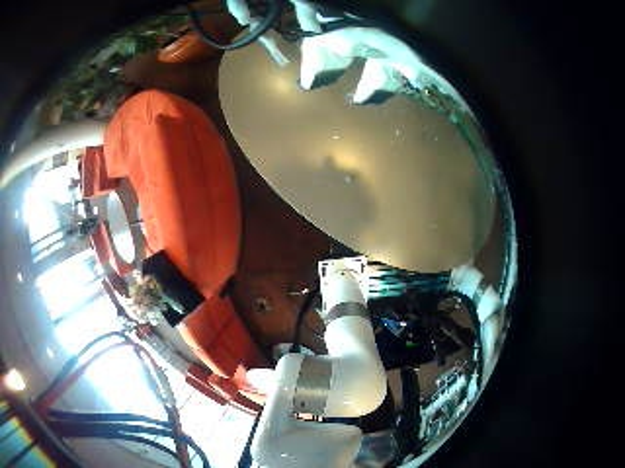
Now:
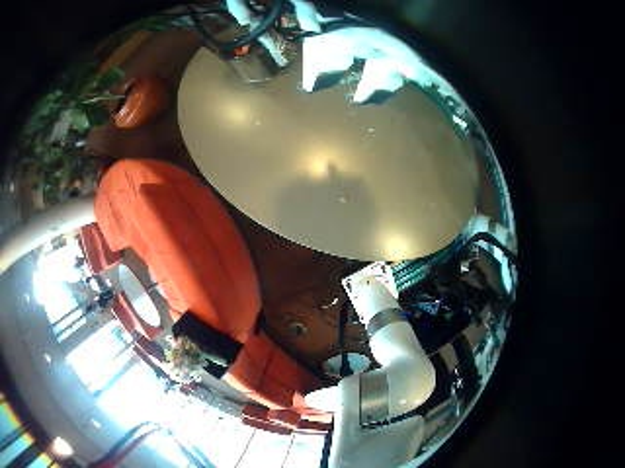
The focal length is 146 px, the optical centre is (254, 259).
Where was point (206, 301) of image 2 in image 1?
[182, 244]
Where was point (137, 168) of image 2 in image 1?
[160, 99]
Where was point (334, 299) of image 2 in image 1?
[304, 289]
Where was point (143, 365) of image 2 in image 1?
[107, 300]
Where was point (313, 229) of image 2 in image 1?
[308, 195]
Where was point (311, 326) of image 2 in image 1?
[274, 307]
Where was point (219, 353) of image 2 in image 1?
[180, 300]
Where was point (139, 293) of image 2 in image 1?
[122, 226]
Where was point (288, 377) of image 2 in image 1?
[238, 348]
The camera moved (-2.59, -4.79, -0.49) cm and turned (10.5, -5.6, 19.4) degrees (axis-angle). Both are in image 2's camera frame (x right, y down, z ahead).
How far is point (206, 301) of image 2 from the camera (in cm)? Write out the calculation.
Same point in image 1: (182, 244)
Lens distortion: small
With the camera's turn undone = (182, 244) rotated by (-10.5, 5.6, -19.4) degrees = (202, 292)
Parallax in y = 292 - 301 = -9 px, too small to triangulate
Depth by eye ~ 66.5 cm
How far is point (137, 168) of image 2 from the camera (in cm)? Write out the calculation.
Same point in image 1: (160, 99)
Lens distortion: too large to triangulate
Depth by eye ~ 80.1 cm
